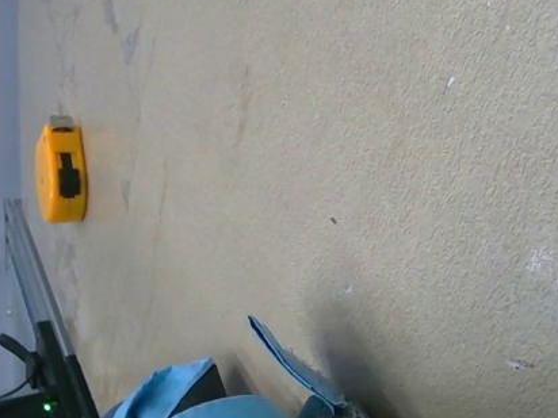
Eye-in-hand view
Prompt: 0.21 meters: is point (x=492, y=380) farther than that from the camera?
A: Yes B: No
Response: B

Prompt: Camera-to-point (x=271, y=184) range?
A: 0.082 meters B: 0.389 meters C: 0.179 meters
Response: C

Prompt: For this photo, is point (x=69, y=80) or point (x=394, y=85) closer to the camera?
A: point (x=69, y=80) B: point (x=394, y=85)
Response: B

